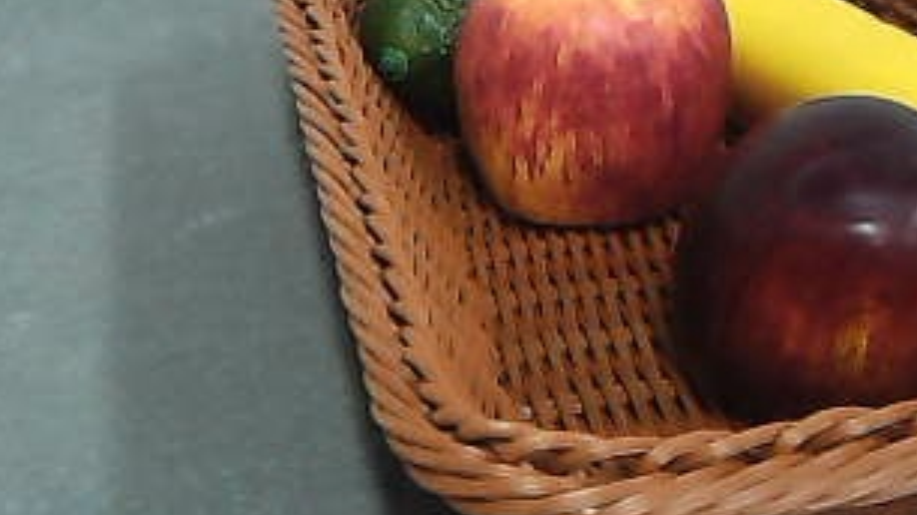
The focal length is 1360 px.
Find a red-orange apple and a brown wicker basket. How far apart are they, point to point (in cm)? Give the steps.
Red-orange apple: at (591, 49), depth ~ 32.1 cm
Brown wicker basket: at (531, 399), depth ~ 30.5 cm
Gap in the image plane ~ 8.3 cm
Depth gap = 32.1 - 30.5 = 1.6 cm
Total distance = sqrt(gap in the image plane**2 + depth gap**2) = sqrt(8.3**2 + 1.6**2) = 8.5 cm
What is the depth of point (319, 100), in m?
0.329
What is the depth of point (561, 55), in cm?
32.2
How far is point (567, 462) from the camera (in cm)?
21.3
